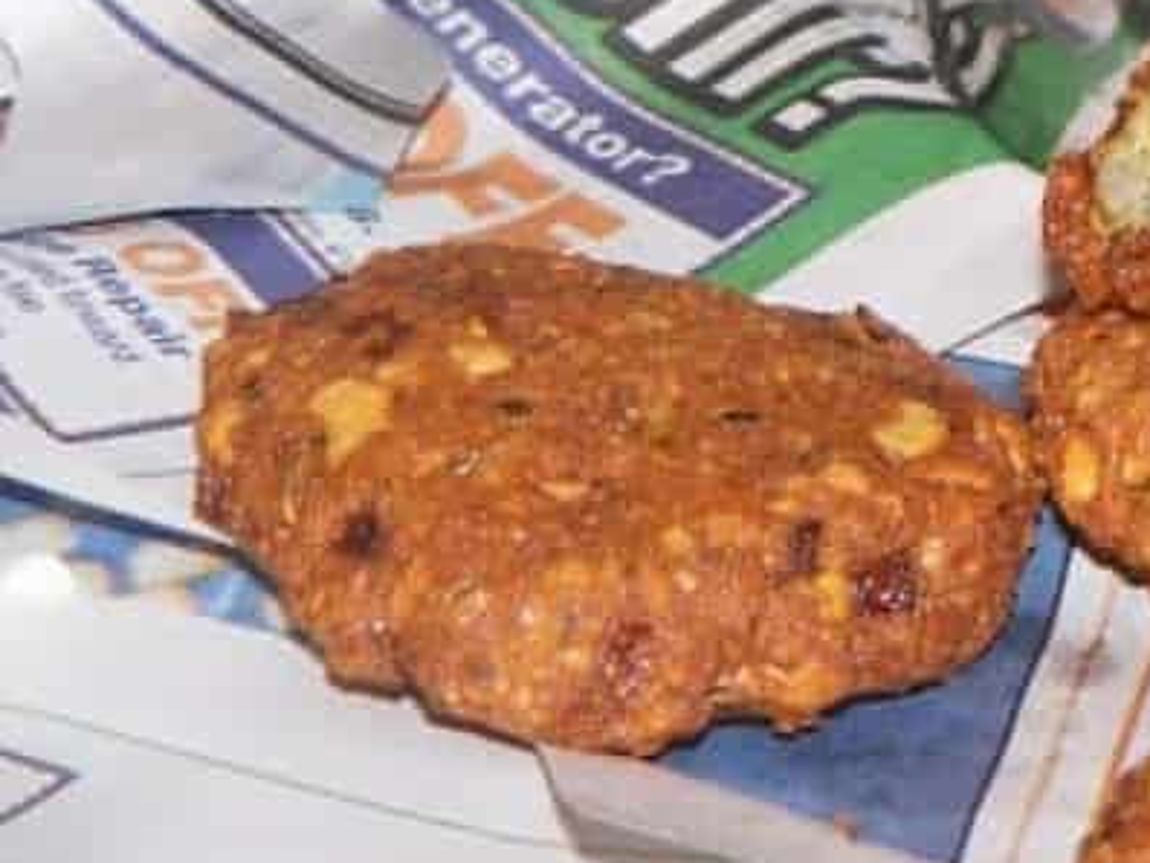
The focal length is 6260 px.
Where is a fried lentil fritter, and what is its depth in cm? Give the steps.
Pixel: (609, 493)
Edge pixels: (198, 435), (1026, 545)
Span in pixels = sqrt((1026 - 198)^2 + (545 - 435)^2) = 835 px
True span: about 5.8 cm
Distance from the camera = focal length * true span / span in pixels = 6260 * 5.8 / 835 = 43.5 cm
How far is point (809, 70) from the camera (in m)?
0.507
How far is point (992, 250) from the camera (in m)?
0.488
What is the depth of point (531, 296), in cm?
45.3
